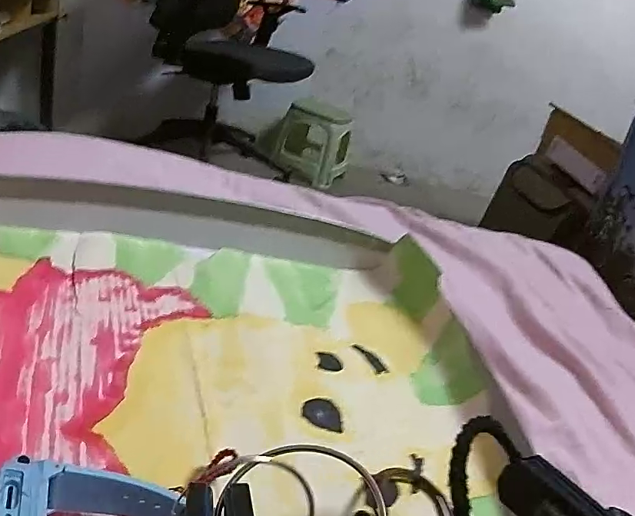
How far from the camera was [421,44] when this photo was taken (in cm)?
202.3

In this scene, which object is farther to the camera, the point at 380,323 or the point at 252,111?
the point at 252,111

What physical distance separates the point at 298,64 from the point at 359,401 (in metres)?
1.538

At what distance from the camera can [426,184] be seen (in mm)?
2448

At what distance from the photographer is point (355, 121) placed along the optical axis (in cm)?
215.1

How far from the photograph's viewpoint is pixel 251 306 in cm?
26.1

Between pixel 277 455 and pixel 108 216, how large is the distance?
17.3 centimetres

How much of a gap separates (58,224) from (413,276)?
23.0 centimetres

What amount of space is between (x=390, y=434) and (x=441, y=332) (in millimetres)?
88

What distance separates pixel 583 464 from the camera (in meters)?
0.263

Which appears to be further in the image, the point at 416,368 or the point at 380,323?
the point at 380,323

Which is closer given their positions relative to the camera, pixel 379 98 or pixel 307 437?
pixel 307 437

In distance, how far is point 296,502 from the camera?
169mm

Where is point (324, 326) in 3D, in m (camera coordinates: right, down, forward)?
(0.004, 0.040, 0.276)

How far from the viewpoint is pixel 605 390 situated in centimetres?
34.5

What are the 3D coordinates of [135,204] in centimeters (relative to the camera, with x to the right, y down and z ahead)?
(-10.7, -3.6, 27.1)

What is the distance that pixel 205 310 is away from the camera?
0.244 metres

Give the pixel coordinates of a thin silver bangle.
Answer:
[304, 456]
